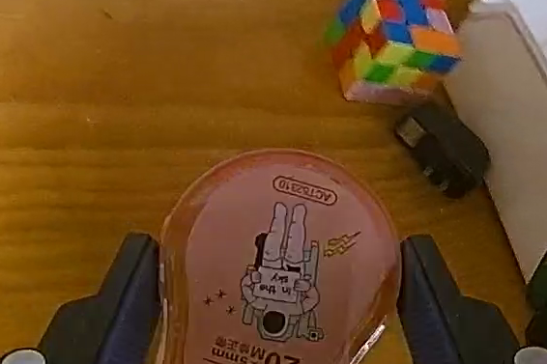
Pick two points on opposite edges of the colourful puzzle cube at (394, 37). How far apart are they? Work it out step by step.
True span ≈ 7.5 cm
Edge pixels: (333, 57), (448, 20)
Apparent span = √((448 − 333)² + (57 − 20)²) = 121 px
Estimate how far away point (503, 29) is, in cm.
34.2
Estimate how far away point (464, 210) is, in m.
0.35
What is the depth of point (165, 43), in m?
0.33
